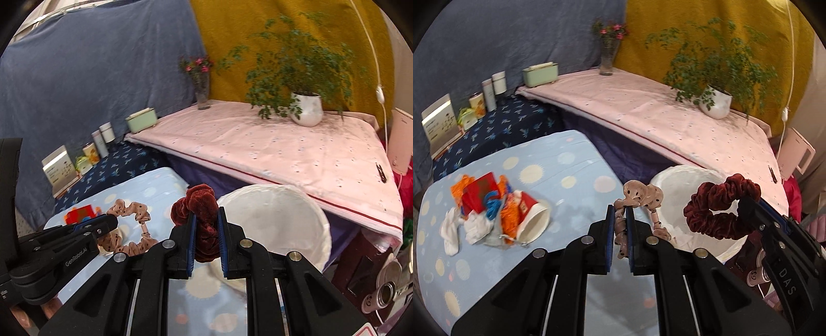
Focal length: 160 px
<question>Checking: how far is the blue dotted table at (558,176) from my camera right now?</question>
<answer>13 in</answer>
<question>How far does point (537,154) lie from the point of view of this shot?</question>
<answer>15 in</answer>
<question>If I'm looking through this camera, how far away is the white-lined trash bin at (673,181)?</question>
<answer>16 in</answer>
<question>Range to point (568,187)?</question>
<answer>13 in</answer>
